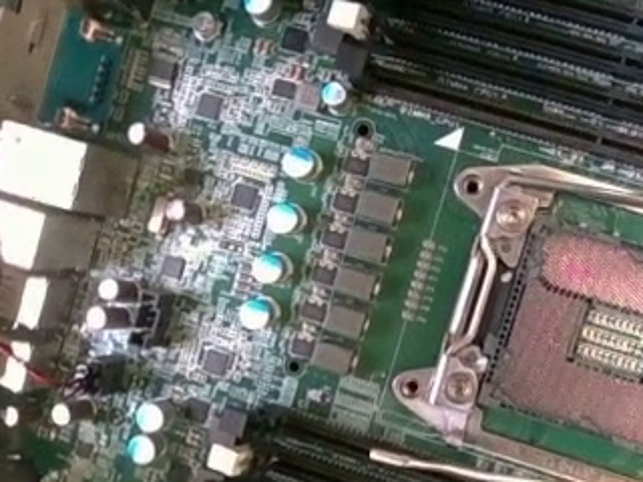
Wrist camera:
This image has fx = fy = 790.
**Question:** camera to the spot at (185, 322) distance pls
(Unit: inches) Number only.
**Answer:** 8.8

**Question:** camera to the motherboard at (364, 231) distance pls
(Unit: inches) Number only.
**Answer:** 8.2

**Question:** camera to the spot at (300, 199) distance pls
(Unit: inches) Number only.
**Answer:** 8.6

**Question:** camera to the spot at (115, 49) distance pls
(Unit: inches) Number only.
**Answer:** 9.1

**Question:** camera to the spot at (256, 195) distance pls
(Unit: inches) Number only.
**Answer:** 8.7

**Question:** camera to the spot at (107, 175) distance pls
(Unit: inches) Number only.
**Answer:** 8.5

